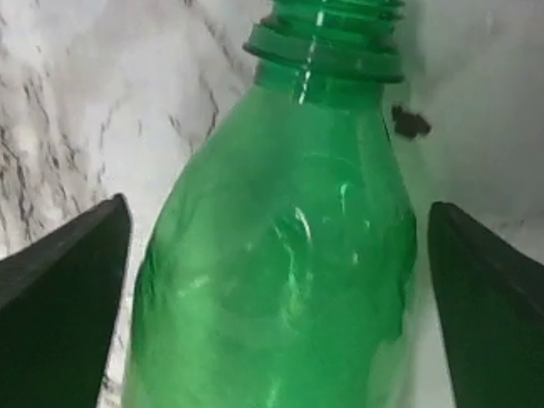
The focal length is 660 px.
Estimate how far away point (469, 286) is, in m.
0.11
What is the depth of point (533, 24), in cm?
13.5
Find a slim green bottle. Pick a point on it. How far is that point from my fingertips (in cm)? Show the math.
Where the fingertips would meet: pixel (277, 217), depth ~ 14.9 cm
Slim green bottle: pixel (277, 303), depth ~ 12.4 cm
Forward = object depth - fingertip depth = 12.4 - 14.9 = -2.5 cm
Right of the fingertips ~ 0.1 cm
Down from the fingertips ~ 1.3 cm
Total distance = sqrt(forward**2 + right**2 + down**2) = sqrt((-2.5)**2 + 0.1**2 + 1.3**2) = 2.8 cm
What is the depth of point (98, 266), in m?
0.13
